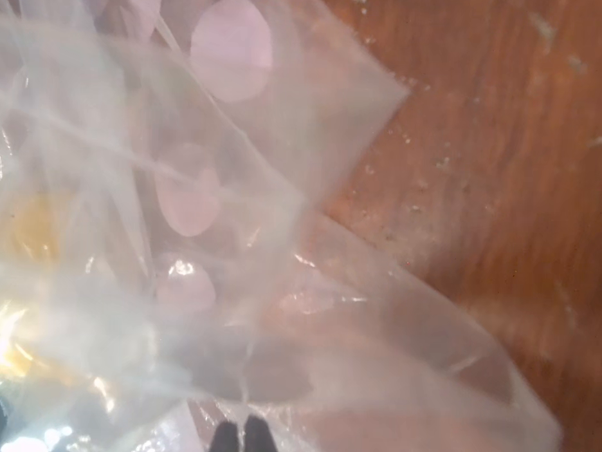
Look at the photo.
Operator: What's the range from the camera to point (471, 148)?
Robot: 8.6 cm
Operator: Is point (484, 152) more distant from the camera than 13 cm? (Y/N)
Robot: N
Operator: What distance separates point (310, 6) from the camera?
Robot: 9.5 cm
